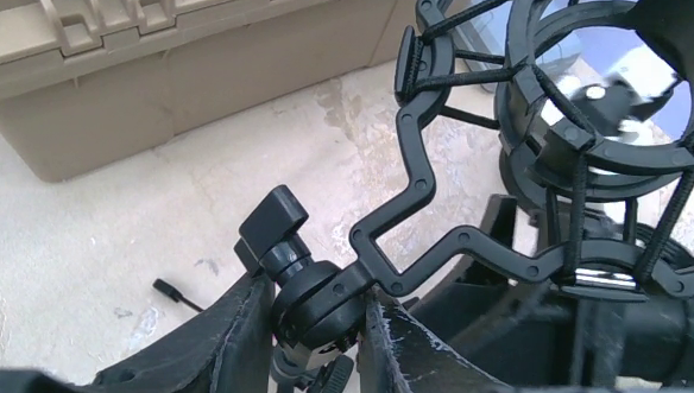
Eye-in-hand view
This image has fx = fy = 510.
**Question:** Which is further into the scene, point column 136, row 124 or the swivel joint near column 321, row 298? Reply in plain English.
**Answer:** Of point column 136, row 124 and the swivel joint near column 321, row 298, the one with the larger depth is point column 136, row 124.

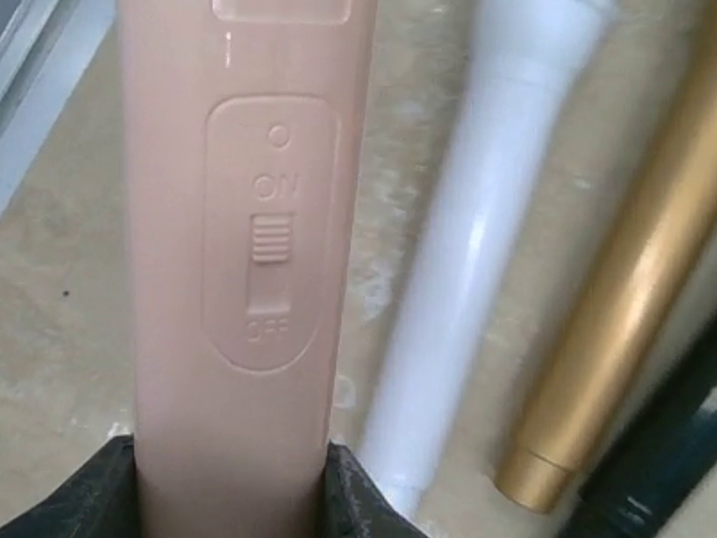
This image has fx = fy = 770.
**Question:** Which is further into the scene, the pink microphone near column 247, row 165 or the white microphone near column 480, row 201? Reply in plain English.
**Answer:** Of the pink microphone near column 247, row 165 and the white microphone near column 480, row 201, the one with the larger depth is the white microphone.

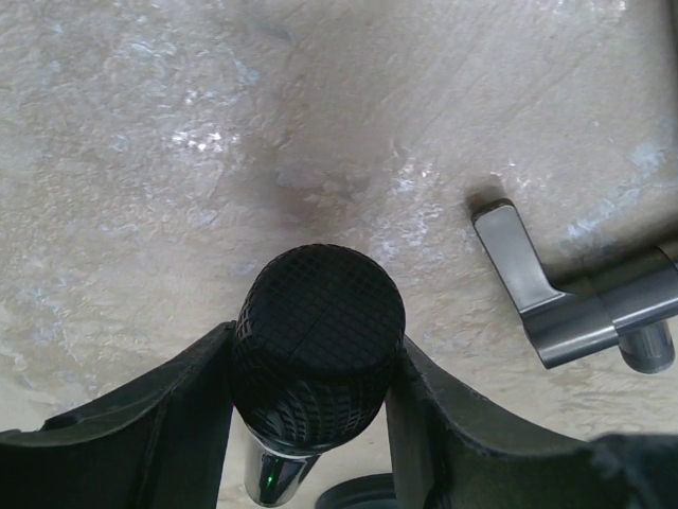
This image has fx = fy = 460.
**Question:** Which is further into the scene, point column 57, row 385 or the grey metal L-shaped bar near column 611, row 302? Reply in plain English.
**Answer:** Of point column 57, row 385 and the grey metal L-shaped bar near column 611, row 302, the one with the larger depth is point column 57, row 385.

